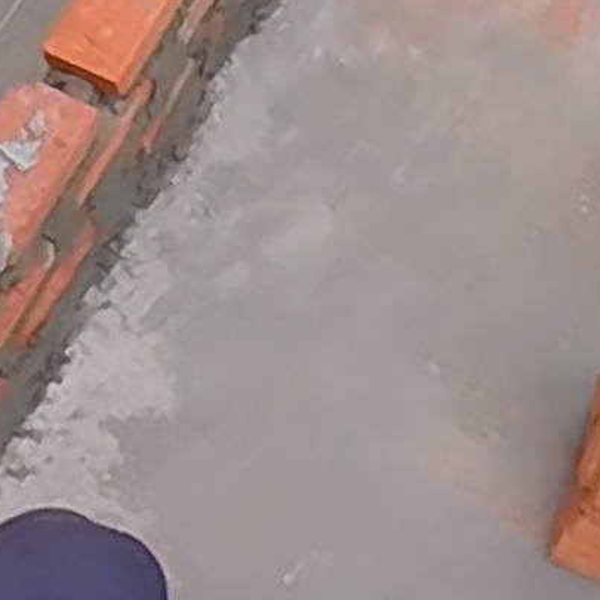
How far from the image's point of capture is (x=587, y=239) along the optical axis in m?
1.47

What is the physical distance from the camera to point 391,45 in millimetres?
1598

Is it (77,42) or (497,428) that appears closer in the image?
(77,42)

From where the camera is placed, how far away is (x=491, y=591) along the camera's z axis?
4.435 feet

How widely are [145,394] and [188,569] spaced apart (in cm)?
22.2

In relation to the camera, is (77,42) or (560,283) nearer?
(77,42)

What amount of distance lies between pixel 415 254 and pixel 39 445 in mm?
539

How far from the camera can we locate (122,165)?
139.9 centimetres

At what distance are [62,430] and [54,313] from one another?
14.8 centimetres

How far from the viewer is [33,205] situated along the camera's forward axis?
1.23 metres

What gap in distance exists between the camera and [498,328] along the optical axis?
1.45 metres

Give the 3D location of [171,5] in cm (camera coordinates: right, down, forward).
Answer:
(-15.4, -35.3, 132.3)

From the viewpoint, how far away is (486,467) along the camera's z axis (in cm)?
139.9

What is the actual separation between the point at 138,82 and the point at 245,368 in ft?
1.27

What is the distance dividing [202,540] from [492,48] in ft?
2.60

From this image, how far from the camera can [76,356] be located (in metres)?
1.47

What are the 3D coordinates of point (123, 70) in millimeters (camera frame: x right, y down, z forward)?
(-204, -266, 1287)

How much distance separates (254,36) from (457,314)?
495 mm

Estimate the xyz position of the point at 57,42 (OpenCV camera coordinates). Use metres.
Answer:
(-0.276, -0.293, 1.261)

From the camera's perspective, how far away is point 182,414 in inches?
56.48
